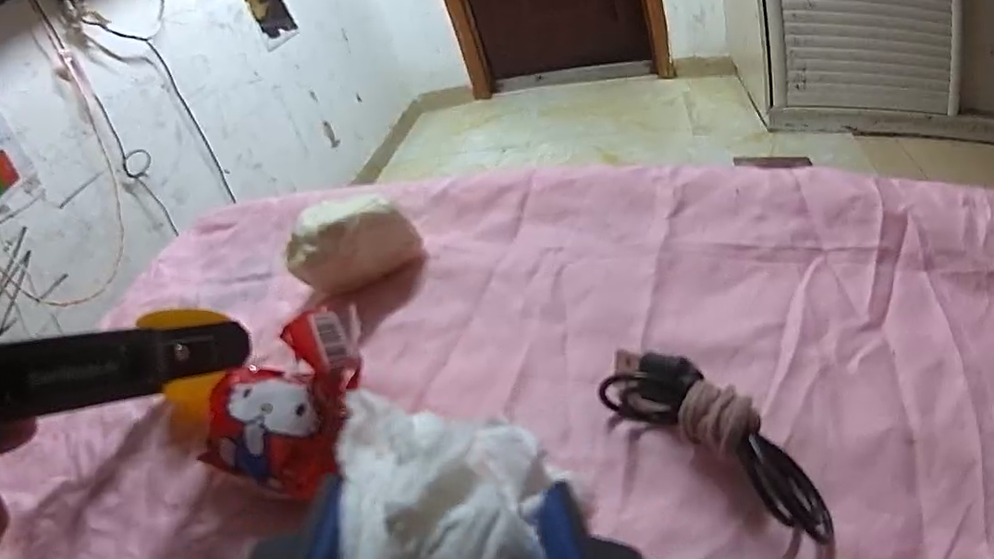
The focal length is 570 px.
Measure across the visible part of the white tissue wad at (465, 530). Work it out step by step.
Actual span: about 3.7 cm
Opposite edges: (341, 532), (535, 529)
Span in the image = sqrt((535 - 341)^2 + (532 - 529)^2) = 194 px
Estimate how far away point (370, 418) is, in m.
0.124
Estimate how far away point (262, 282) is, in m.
0.273
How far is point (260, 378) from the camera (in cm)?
17.6
